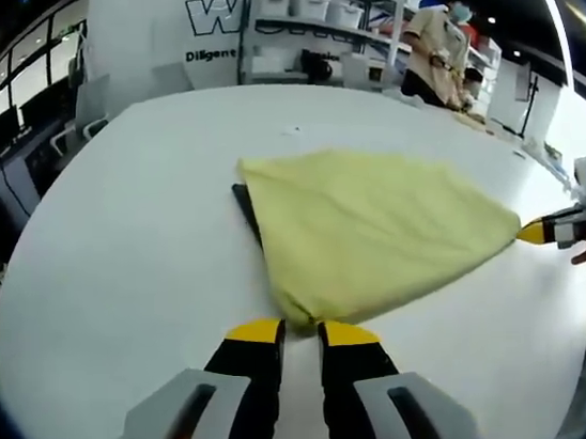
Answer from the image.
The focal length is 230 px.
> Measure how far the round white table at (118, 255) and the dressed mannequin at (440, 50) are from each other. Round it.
163 centimetres
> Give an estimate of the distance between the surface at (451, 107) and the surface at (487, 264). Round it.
158 centimetres
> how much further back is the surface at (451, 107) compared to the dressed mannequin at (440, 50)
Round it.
30 centimetres
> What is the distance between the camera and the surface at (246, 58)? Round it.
147 centimetres
